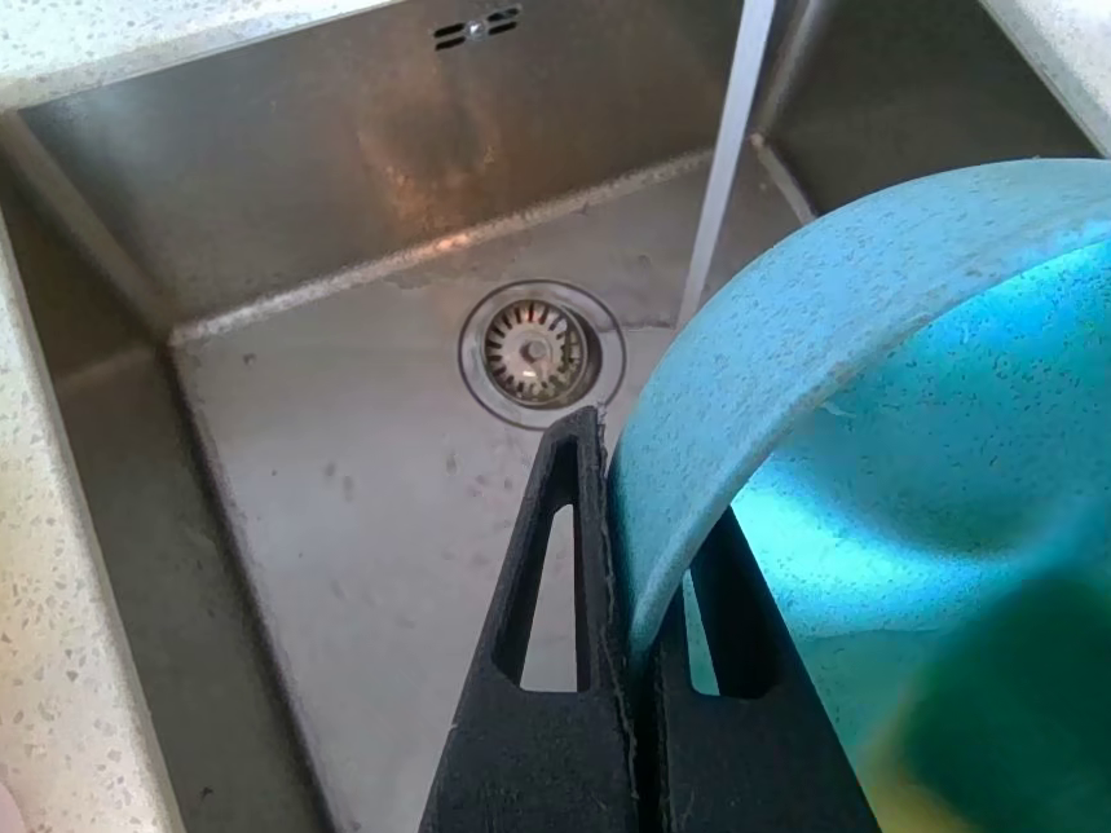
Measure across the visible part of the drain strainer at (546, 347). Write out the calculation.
Actual span ≈ 12.2 cm
Opposite edges: (465, 382), (613, 319)
Span in pixels = √((613 − 465)² + (382 − 319)²) = 161 px
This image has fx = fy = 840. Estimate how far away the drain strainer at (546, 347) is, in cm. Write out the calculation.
Depth = focal length × actual span ÷ span in pixels = 840 × 12.2 ÷ 161 = 63.7 cm
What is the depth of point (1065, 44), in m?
0.437
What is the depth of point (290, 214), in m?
0.533
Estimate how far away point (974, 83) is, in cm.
47.4
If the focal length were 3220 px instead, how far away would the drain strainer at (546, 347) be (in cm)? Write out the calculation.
Depth = focal length × actual span ÷ span in pixels = 3220 × 12.2 ÷ 161 = 244.0 cm
